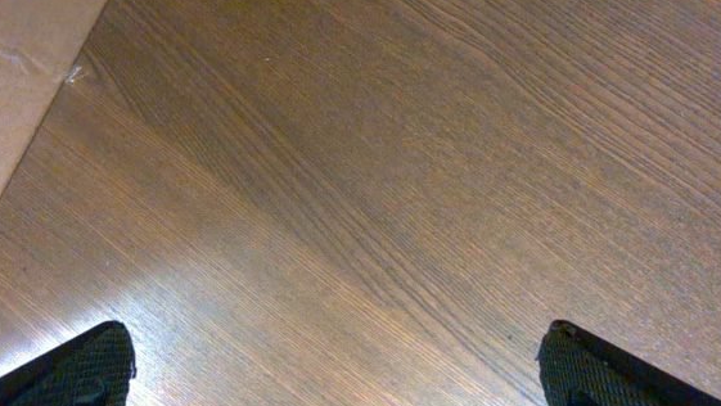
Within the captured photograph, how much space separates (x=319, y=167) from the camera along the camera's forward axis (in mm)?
296

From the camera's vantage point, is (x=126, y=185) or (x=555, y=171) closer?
(x=555, y=171)

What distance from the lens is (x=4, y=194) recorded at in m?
0.334

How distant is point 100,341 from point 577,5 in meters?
0.303

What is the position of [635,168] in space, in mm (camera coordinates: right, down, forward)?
(173, -22, 268)

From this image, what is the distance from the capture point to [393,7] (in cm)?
27.9

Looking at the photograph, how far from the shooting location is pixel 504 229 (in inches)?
11.13

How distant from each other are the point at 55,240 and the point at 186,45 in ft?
0.638

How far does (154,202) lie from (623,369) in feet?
1.045

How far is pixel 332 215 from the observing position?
0.976 ft

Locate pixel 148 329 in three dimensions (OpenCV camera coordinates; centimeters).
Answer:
(-17.0, 10.1, 32.6)

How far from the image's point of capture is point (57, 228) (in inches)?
12.99

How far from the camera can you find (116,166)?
318mm

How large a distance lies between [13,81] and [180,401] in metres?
0.277

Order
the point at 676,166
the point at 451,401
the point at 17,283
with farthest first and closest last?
the point at 17,283 → the point at 451,401 → the point at 676,166

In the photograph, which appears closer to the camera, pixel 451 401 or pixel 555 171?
pixel 555 171

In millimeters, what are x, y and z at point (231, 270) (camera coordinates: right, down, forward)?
(-97, 51, 312)

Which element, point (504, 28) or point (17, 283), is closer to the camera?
point (504, 28)

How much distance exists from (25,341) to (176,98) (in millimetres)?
250

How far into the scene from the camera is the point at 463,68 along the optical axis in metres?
0.276

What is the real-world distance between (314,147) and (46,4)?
220 mm

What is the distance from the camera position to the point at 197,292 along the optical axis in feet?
1.042

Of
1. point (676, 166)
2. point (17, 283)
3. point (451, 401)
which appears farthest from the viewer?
point (17, 283)
